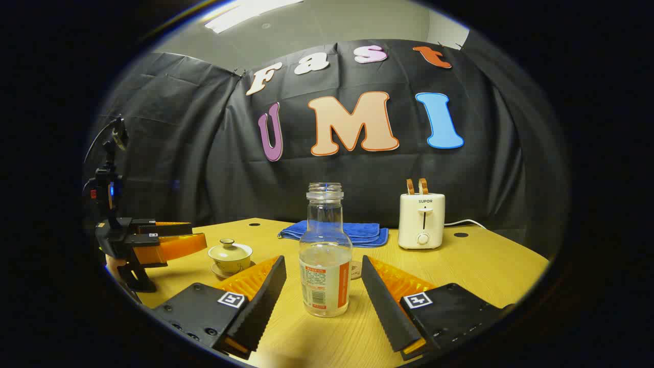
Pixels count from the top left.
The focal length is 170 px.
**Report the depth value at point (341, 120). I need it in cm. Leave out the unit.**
64.4

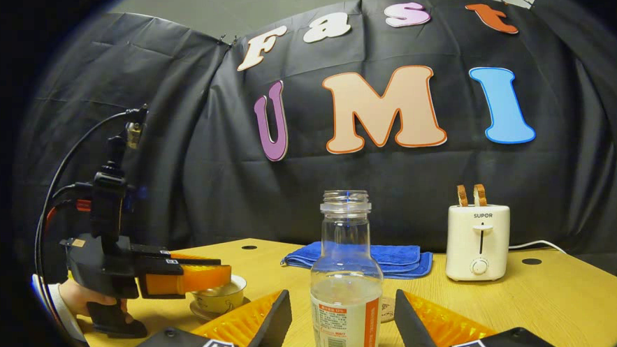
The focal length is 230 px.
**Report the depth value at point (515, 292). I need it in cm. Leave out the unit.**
19.0

